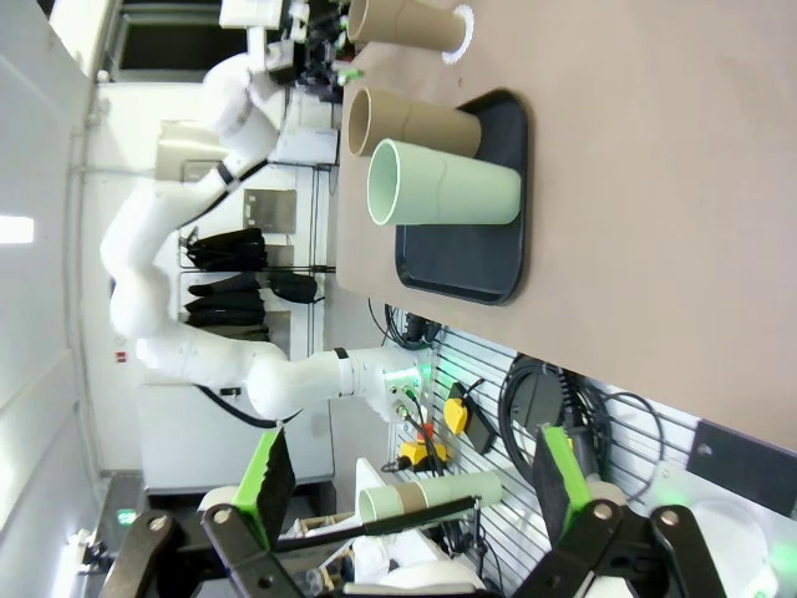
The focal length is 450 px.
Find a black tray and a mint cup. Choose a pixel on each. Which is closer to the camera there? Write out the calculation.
Black tray: pixel (471, 262), depth ~ 58.9 cm
Mint cup: pixel (419, 186), depth ~ 41.9 cm
Depths: 41.9 < 58.9
Closer: mint cup
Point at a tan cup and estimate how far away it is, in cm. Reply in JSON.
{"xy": [380, 115], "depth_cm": 48.0}
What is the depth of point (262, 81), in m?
0.656
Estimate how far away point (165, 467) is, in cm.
386.8
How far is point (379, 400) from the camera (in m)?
1.013
